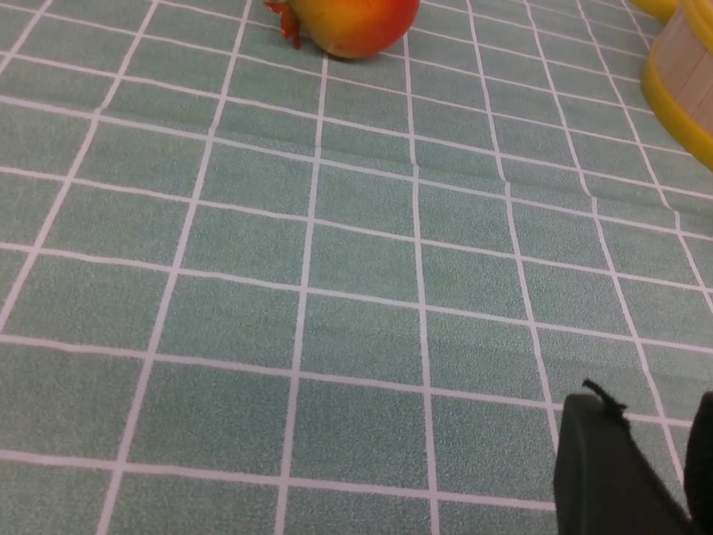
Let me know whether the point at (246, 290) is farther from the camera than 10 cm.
yes

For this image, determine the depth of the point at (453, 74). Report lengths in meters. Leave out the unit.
0.404

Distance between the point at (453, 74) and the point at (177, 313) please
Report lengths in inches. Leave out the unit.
9.6

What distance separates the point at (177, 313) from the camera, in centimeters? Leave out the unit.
23.7

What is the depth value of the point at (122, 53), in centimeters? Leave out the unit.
33.8

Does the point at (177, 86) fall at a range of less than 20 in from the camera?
yes

